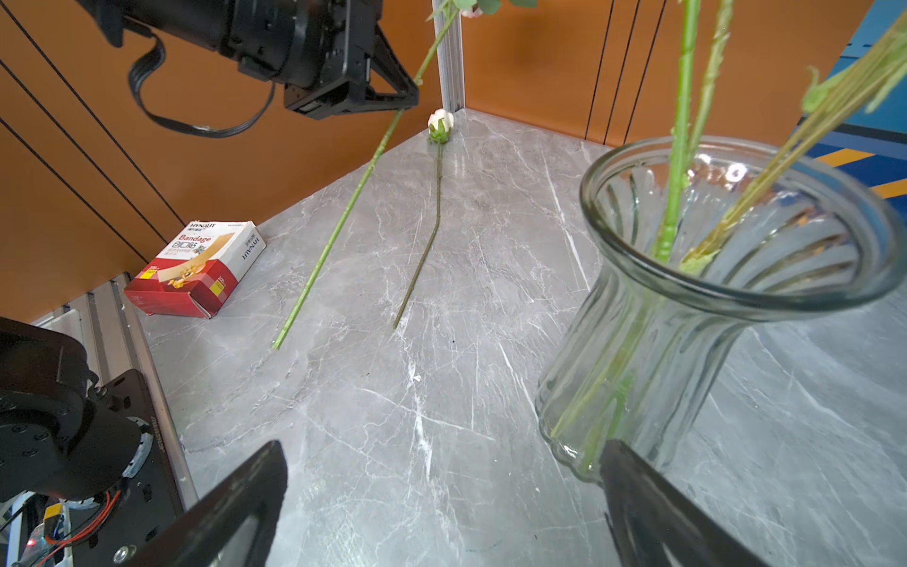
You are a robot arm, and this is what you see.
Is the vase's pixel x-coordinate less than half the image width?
No.
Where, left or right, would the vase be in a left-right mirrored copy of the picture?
Left.
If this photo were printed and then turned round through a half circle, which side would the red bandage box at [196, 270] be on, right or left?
Right.
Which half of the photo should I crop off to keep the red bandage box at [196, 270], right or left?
Right.
